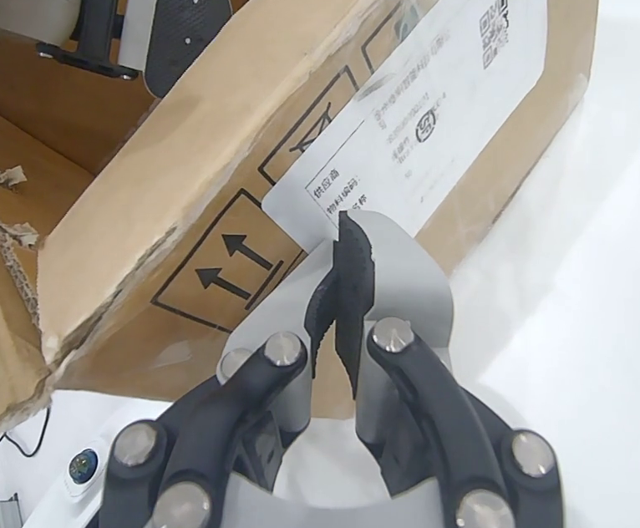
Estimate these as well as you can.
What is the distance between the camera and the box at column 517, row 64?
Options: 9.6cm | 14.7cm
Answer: 14.7cm
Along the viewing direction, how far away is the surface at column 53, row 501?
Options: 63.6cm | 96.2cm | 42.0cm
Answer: 63.6cm
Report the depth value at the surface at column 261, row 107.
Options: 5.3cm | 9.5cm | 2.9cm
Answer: 9.5cm
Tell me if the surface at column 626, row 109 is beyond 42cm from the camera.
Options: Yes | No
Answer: No
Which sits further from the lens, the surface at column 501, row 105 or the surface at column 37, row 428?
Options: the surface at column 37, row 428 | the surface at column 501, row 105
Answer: the surface at column 37, row 428
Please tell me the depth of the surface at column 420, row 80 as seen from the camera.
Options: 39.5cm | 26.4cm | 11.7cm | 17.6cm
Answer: 11.7cm
